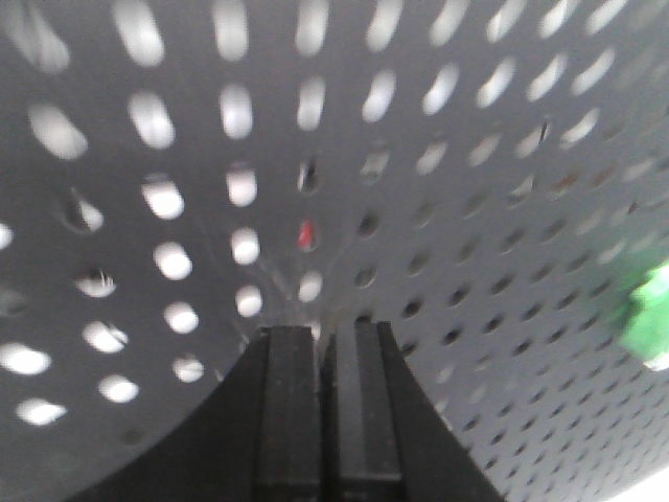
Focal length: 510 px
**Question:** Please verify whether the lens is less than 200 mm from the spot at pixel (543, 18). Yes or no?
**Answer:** Yes.

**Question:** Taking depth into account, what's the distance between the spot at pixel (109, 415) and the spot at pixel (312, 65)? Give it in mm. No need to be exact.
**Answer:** 92

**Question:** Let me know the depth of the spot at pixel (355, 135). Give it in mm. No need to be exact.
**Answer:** 112

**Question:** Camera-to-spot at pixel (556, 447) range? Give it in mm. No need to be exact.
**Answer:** 225

